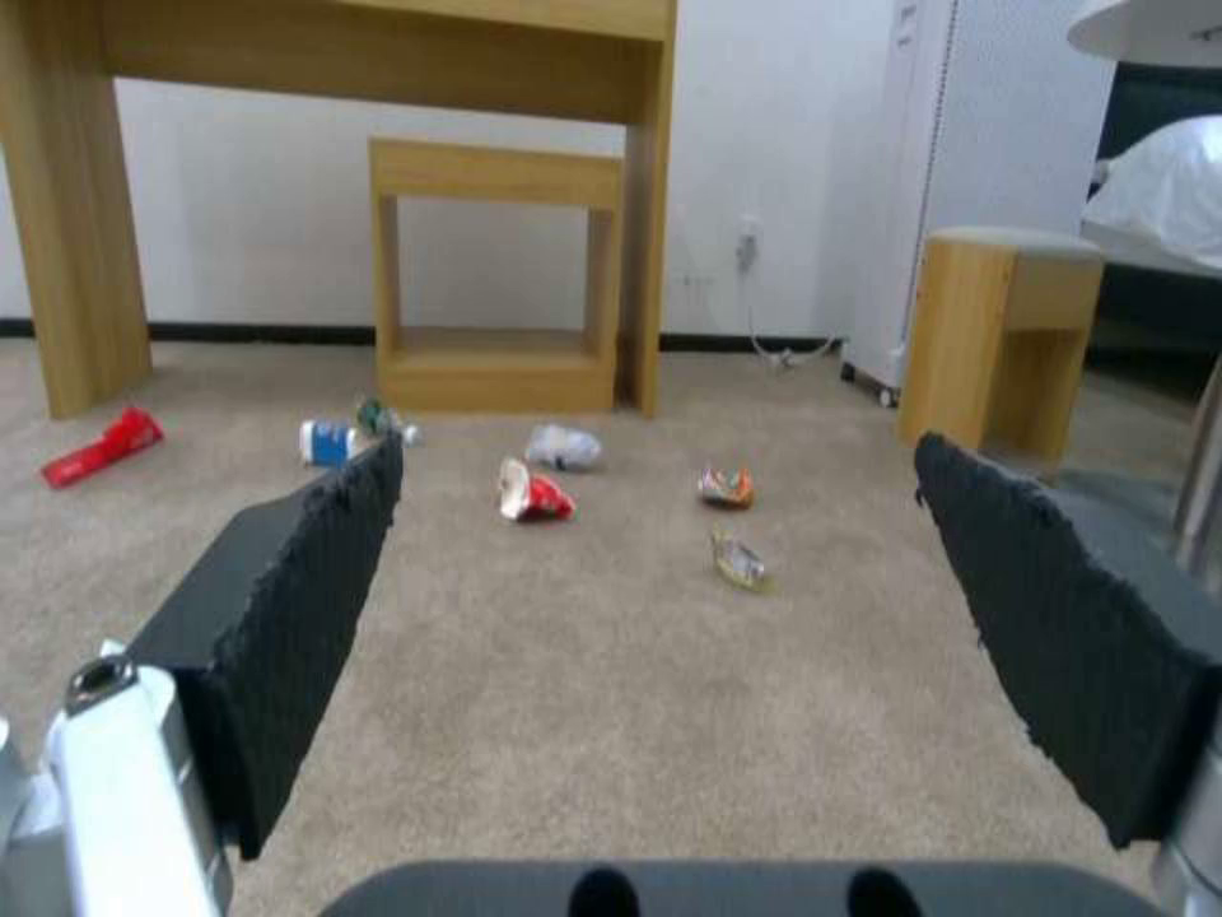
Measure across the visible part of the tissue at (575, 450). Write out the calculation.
Real size: about 15.3 cm
Opposite edges: (529, 440), (601, 456)
Size in pixels = sqrt((601 - 529)^2 + (456 - 440)^2) = 74 px
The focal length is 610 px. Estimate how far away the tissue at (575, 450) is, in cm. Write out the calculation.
Depth = focal length * real size / size in pixels = 610 * 15.3 / 74 = 126.1 cm
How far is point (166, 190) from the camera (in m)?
1.775
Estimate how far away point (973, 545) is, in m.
0.109
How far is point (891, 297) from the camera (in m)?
1.771
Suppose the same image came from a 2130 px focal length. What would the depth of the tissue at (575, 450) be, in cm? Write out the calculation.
Depth = focal length * real size / size in pixels = 2130 * 15.3 / 74 = 440.4 cm
